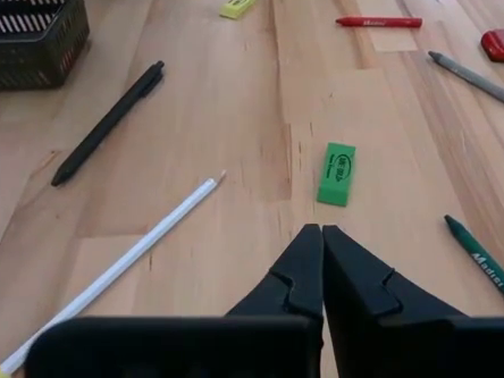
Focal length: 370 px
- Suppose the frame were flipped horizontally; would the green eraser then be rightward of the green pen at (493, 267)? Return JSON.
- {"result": "yes"}
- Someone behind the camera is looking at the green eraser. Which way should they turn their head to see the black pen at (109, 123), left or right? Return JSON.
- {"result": "left"}
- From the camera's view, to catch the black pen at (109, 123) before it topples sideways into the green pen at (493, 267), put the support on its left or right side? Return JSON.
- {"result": "right"}
